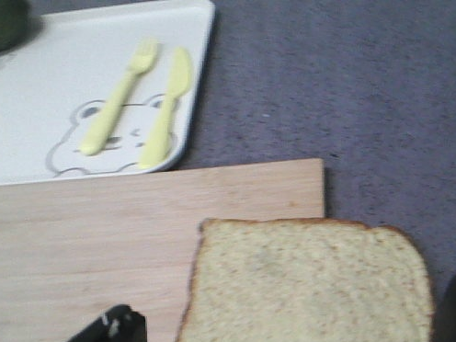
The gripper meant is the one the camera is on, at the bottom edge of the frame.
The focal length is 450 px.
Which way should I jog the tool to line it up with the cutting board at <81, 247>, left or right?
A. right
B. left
B
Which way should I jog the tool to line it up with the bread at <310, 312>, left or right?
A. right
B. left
A
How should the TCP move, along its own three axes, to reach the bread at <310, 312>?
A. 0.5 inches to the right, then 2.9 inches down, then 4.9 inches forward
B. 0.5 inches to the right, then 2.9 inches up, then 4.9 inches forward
A
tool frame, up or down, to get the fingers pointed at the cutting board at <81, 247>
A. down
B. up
A
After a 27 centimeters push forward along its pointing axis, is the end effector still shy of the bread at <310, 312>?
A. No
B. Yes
A
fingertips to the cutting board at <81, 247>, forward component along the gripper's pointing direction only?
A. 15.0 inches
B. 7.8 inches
B
